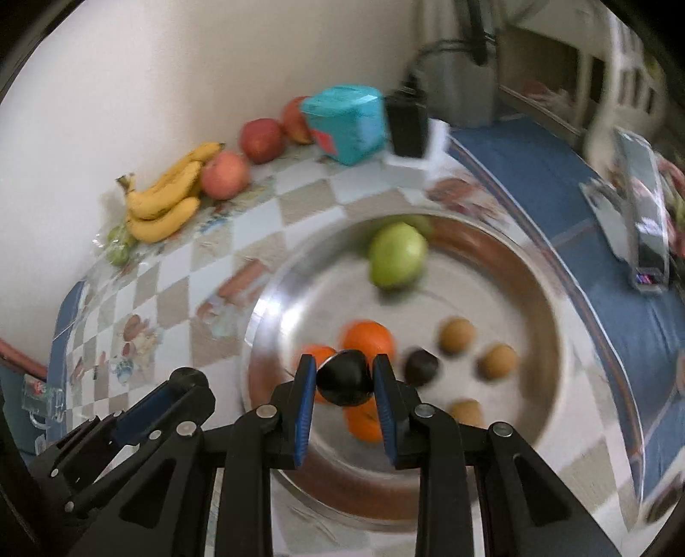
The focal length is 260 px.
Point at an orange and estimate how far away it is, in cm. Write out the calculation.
Position in the image: (364, 335)
Endpoints: (347, 327), (393, 357)
Apparent span = sqrt((393 - 347)^2 + (357 - 327)^2) = 55 px
True span ≈ 3.6 cm
Depth = focal length * true span / apparent span = 260 * 3.6 / 55 = 17.0 cm
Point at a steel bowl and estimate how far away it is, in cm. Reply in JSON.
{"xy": [479, 277], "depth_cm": 18.9}
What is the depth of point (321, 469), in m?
0.15
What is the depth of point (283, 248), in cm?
26.2
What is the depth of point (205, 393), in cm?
12.5
